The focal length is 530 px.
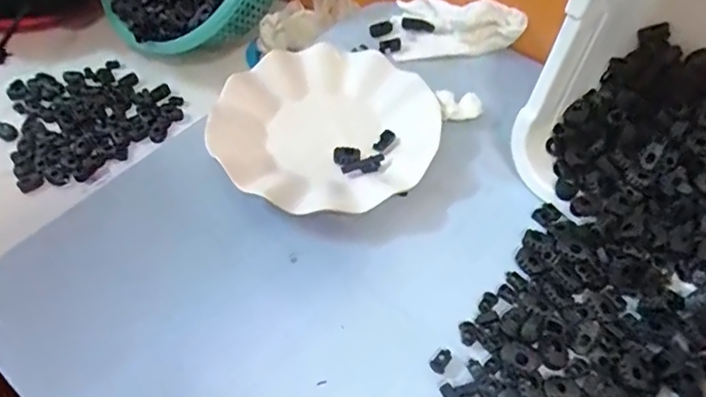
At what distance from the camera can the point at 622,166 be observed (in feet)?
1.303

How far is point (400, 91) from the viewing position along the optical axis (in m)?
0.473

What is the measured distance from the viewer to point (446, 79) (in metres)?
0.472

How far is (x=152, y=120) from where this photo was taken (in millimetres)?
571

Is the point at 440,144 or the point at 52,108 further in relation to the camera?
the point at 52,108

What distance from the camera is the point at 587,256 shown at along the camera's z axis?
37.4 cm

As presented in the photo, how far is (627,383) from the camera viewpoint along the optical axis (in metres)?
0.317

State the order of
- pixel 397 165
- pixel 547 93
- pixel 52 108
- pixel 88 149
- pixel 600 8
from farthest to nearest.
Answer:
1. pixel 52 108
2. pixel 88 149
3. pixel 397 165
4. pixel 547 93
5. pixel 600 8

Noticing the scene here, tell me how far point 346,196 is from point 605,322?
0.200m

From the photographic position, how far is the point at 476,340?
34.7 centimetres

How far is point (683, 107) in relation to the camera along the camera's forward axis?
0.390 metres

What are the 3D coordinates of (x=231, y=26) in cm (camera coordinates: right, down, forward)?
(-13.2, -18.6, 57.5)

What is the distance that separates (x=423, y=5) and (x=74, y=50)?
46.5 cm

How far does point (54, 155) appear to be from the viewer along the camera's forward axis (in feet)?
1.842

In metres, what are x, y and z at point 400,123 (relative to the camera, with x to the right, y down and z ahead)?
(0.040, -0.064, 0.455)

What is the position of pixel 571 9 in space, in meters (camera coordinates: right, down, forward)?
(0.138, -0.119, 0.335)

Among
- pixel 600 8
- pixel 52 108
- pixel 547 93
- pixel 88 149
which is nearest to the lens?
pixel 600 8

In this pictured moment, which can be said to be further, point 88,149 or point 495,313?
point 88,149

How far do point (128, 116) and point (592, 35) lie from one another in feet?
1.524

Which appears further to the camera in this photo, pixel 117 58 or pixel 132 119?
pixel 117 58

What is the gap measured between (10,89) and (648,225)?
675 mm

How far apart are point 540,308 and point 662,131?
0.540 feet

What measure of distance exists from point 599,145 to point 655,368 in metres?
0.166
